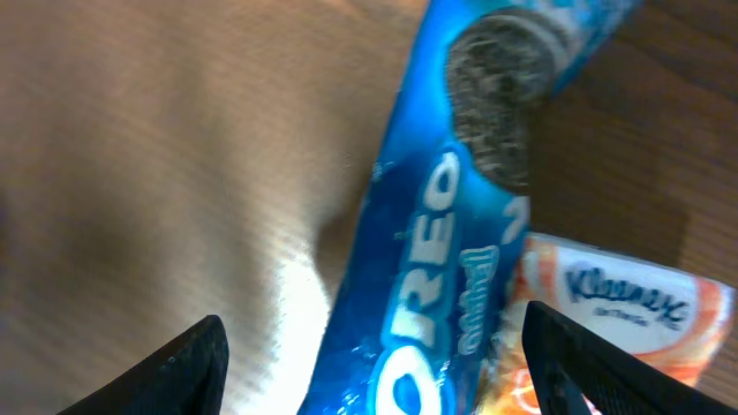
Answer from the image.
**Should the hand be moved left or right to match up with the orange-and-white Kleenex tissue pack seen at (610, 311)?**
right

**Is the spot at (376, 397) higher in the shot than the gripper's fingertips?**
no

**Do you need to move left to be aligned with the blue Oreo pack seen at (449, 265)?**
no

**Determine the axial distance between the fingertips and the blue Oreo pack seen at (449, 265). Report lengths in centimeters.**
1.4 cm

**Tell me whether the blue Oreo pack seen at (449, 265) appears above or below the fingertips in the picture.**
above

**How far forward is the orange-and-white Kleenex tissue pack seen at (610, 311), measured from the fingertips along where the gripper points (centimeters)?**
0.8 cm

